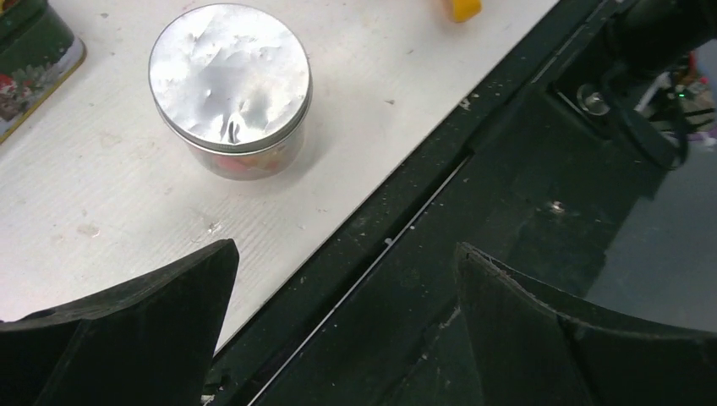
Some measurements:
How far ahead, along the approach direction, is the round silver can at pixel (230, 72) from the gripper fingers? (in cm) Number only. 9.3
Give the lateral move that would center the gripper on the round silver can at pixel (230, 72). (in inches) 2.4 left
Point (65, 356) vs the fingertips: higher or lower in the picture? lower
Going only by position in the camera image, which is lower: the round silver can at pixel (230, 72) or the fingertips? the fingertips
